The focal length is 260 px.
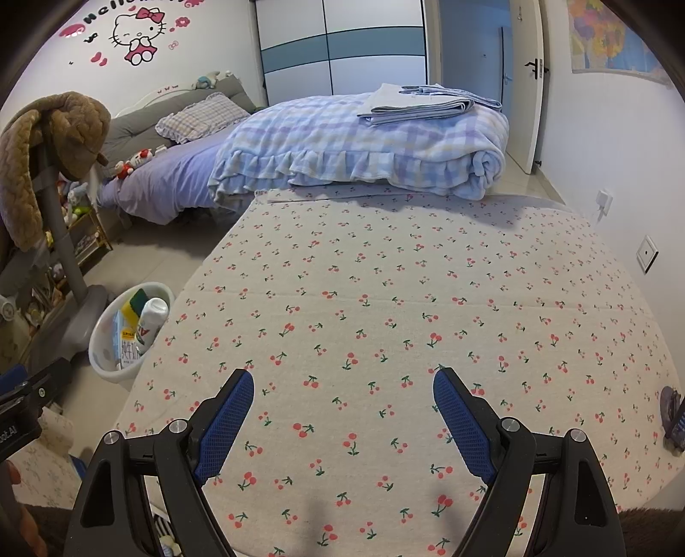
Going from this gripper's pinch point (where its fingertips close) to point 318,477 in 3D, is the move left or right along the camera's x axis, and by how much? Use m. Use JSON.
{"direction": "left", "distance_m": 0.022}

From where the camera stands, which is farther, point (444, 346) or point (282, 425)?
point (444, 346)

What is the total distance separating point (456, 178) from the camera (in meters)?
0.39

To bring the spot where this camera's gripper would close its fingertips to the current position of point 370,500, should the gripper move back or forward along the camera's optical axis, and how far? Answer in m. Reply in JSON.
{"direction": "forward", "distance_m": 0.025}

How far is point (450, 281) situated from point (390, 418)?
0.607ft

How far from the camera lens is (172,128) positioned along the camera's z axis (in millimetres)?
1159

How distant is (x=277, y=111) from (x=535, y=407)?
74.6 cm

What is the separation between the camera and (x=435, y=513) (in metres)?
0.14

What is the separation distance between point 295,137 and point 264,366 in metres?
0.47

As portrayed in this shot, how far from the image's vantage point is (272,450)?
185mm

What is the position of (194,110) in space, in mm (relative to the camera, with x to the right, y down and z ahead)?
(-1048, -1327, 1251)

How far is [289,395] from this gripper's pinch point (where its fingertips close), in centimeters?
11.5

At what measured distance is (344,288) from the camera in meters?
0.31

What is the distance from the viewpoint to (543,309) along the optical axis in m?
0.26

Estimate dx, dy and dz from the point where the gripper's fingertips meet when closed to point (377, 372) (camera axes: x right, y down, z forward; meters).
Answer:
(0.028, 0.027, 0.103)

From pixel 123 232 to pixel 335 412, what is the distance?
2.02 m

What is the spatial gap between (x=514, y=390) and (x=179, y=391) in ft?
1.09

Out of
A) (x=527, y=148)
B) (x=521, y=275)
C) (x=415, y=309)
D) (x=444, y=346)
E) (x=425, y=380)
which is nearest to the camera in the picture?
(x=425, y=380)

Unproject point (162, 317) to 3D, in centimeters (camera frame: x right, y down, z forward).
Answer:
(-24.5, 2.1, 29.3)

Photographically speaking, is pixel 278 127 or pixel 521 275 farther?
pixel 278 127

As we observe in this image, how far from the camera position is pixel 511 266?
0.32m

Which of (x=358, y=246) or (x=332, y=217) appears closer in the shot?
(x=358, y=246)

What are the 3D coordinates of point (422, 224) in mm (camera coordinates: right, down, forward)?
(125, -125, 403)

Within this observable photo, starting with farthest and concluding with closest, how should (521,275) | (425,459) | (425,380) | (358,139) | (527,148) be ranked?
(527,148)
(358,139)
(521,275)
(425,380)
(425,459)

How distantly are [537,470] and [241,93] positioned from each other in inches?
105.85

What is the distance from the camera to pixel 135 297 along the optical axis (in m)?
0.33

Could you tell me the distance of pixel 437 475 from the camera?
0.530ft
